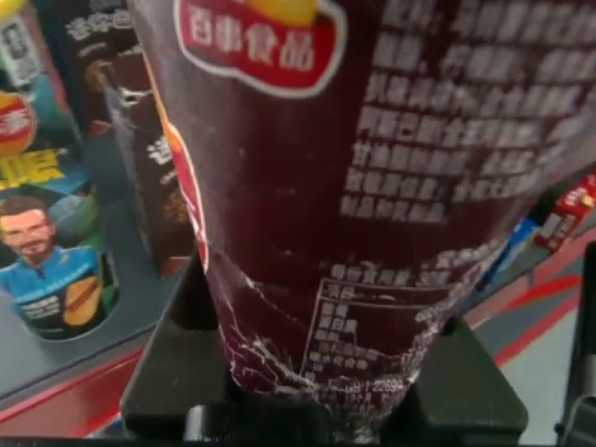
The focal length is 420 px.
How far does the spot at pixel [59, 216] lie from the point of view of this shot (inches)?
The depth is 7.9 in.
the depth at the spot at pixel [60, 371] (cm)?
Around 23.9 cm.
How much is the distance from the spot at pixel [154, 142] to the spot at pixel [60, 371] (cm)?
15.1 cm
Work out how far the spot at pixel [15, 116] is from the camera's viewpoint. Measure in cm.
Somewhere near 16.1 cm.
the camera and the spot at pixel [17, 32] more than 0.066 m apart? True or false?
true
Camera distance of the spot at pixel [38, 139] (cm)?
It's roughly 17.4 cm from the lens.
